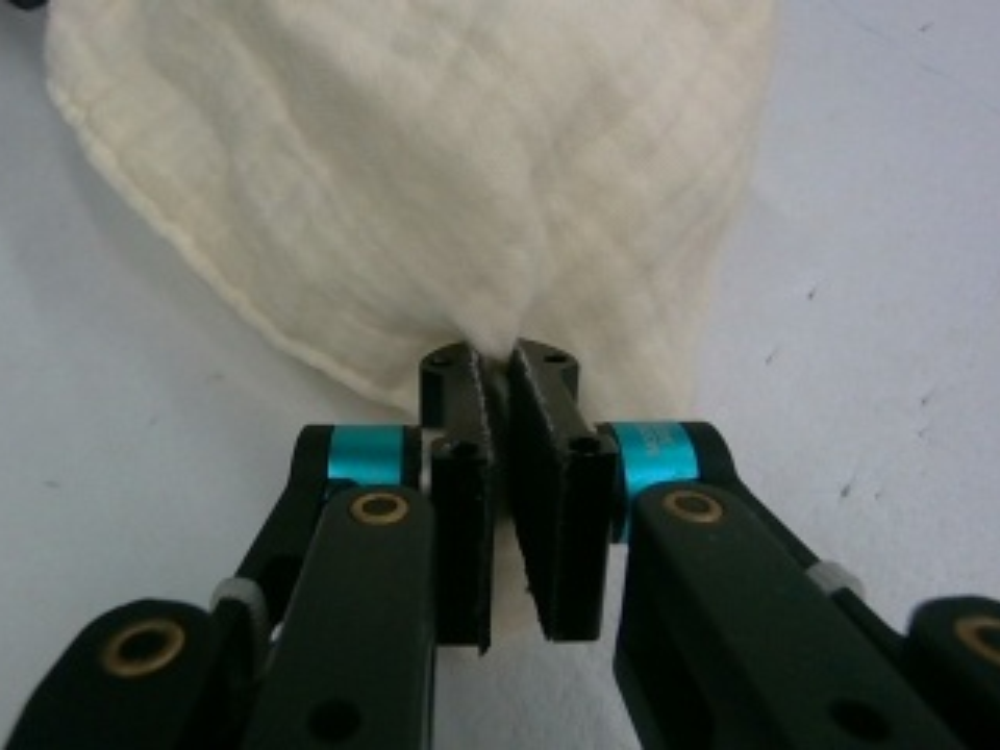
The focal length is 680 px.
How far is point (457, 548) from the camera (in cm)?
7.8
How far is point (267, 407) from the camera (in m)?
0.129
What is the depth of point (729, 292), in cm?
13.6
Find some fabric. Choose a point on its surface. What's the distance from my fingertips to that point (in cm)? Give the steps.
Where the fingertips would meet: pixel (474, 414), depth ≈ 11.2 cm
Fabric: pixel (432, 173), depth ≈ 12.4 cm
Forward = object depth - fingertip depth = 12.4 - 11.2 = 1.2 cm
Right of the fingertips ≈ -0.7 cm
Down from the fingertips ≈ -4.3 cm
Total distance = √(forward² + right² + down²) = √(1.2² + (-0.7)² + (-4.3)²) = 4.5 cm
